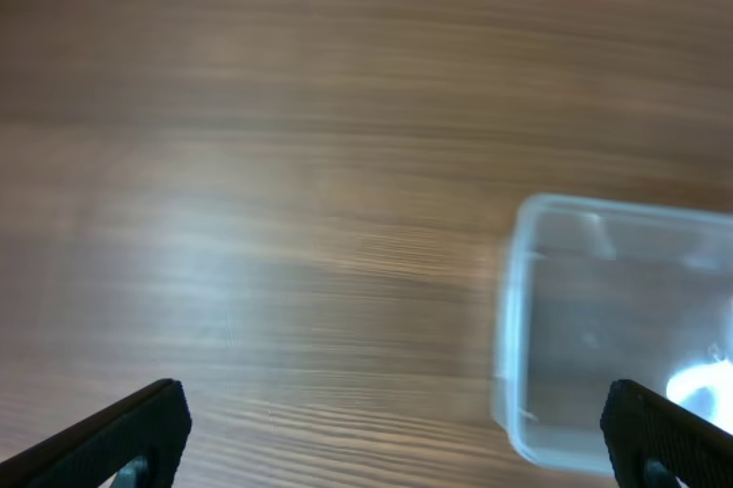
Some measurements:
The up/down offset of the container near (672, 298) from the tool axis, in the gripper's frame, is 6.0 inches down.
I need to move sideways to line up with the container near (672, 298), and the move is 10.0 inches to the right.
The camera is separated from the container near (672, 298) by 16.1 inches.
